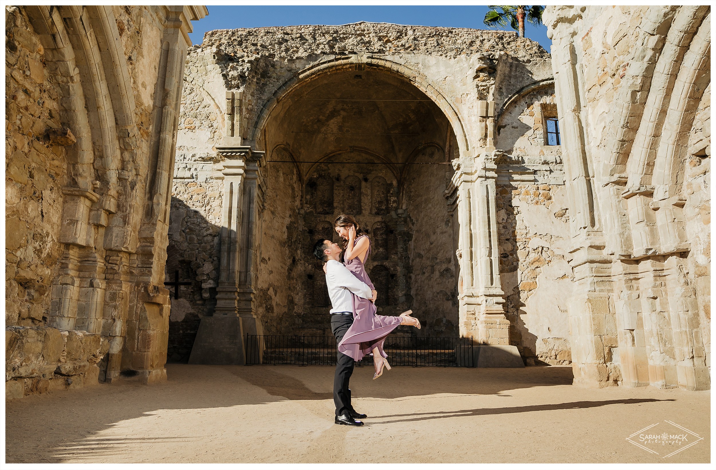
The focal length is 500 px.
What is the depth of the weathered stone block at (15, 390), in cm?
440.6
